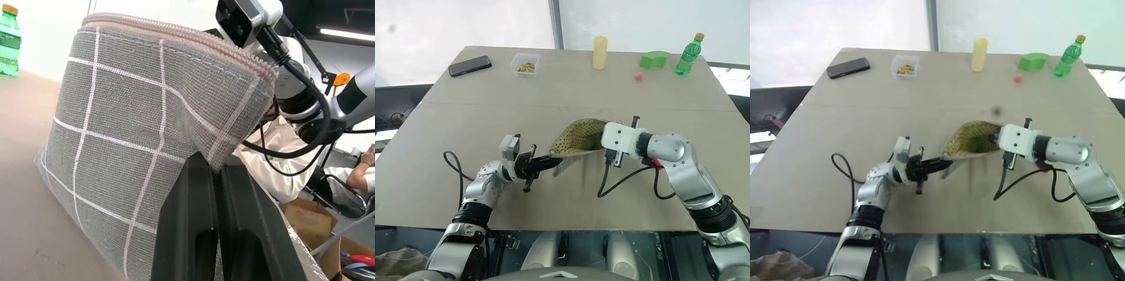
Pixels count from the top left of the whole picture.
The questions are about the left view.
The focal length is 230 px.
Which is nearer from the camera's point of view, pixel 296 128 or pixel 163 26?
pixel 163 26

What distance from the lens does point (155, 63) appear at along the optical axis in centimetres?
10.2

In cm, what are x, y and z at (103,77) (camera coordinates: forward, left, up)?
(11.8, 4.3, 3.2)

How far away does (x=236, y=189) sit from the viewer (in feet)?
0.220

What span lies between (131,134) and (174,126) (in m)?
0.025

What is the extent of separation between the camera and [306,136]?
0.352 metres

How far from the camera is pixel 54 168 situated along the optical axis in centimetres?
14.4

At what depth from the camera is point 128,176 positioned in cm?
11.3

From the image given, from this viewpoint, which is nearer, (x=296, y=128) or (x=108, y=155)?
(x=108, y=155)

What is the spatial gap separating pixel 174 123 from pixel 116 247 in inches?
2.68

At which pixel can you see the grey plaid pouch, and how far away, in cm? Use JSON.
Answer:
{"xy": [135, 146], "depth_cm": 11.3}

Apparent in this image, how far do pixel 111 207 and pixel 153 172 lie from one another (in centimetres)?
3.1

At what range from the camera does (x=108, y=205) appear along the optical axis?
11.8 cm

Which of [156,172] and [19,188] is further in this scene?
[19,188]

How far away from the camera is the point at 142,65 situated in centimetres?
10.7

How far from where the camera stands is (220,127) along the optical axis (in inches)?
2.99

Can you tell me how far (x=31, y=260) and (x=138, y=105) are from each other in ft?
0.336

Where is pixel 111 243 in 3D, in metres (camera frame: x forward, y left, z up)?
(0.115, 0.039, -0.052)
